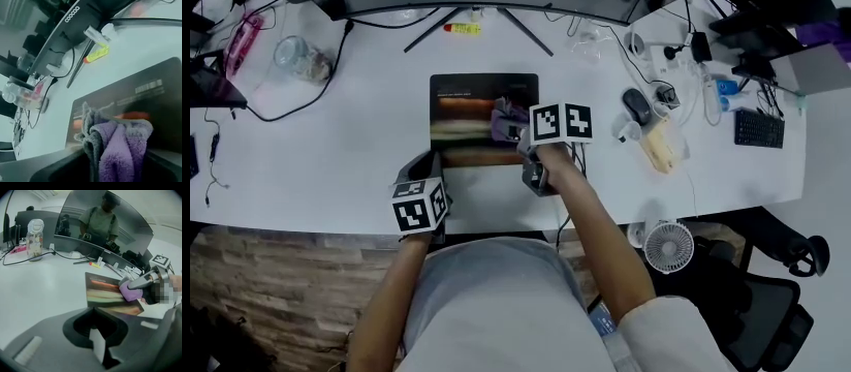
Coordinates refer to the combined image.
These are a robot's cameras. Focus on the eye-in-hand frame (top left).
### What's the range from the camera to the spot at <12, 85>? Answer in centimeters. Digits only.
39.7

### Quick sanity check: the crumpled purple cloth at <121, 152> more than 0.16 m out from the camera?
nope

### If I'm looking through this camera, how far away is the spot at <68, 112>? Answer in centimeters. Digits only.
28.0

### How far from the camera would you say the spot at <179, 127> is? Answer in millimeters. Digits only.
81

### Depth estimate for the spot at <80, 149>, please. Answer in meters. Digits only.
0.092

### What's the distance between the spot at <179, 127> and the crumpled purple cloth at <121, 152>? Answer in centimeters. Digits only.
6.3

